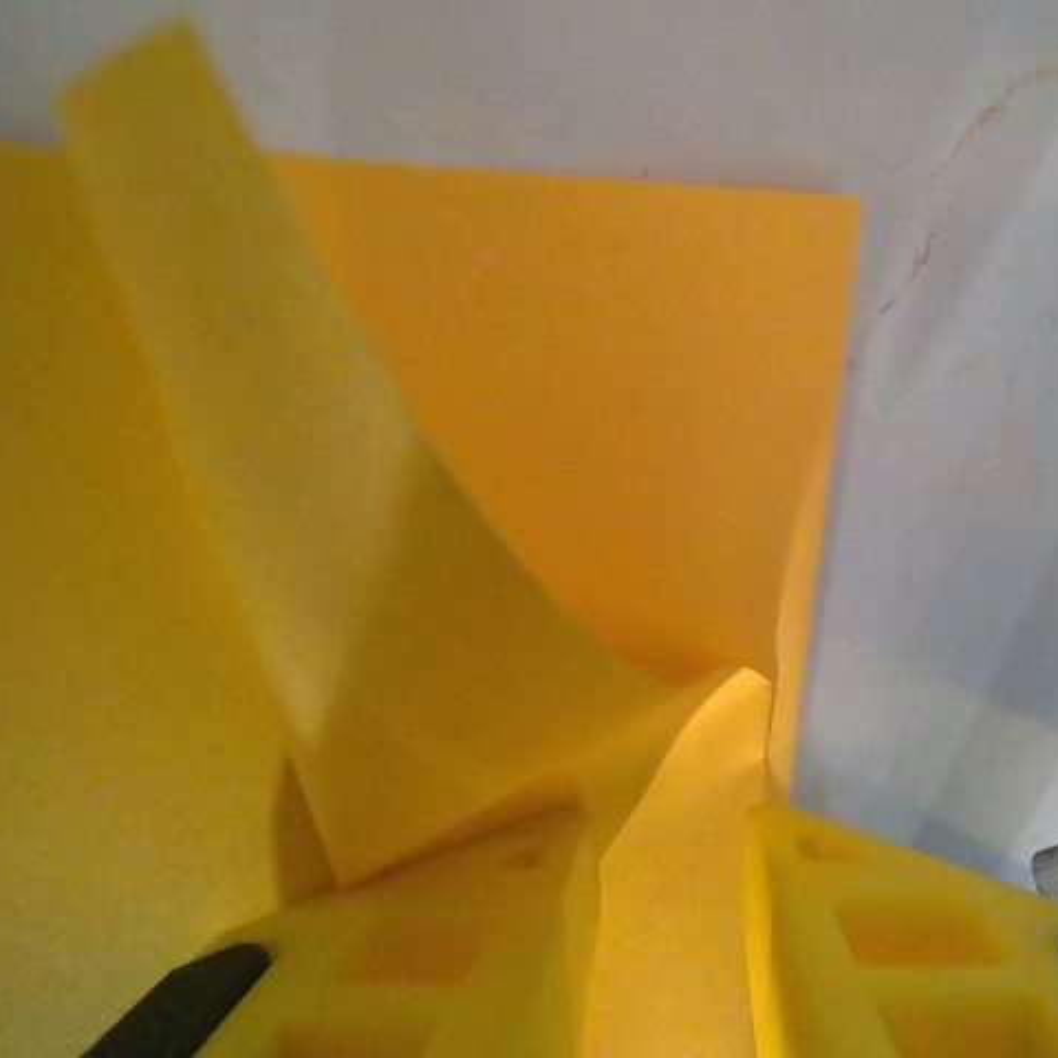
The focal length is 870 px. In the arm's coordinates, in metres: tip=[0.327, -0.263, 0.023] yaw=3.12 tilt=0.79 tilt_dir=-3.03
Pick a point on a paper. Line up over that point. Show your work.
Paper: at (583, 419)
Spot straight below the gripper: (641, 835)
Offset right in the image ≈ -0.005 m
Offset up in the image ≈ 0.048 m
Image right, in the arm's axes = (cos(yaw), sin(yaw)) = (cos(3.12), sin(3.12)) = (-1.000, 0.022)
Image up, in the arm's axes = (-sin(yaw), cos(yaw)) = (-0.022, -1.000)
Move = offset right × image right + offset up × image up = -0.005 × (-1.000, 0.022) + 0.048 × (-0.022, -1.000) = (0.004, -0.048) m
New position = tip + move = (0.327, -0.263) + (0.004, -0.048) = (0.331, -0.311) m
Distance to move = √(0.004² + (-0.048)²) = 0.048 m
Lined up already (within 0.02 m)? 0.048 ≥ 0.02, so no
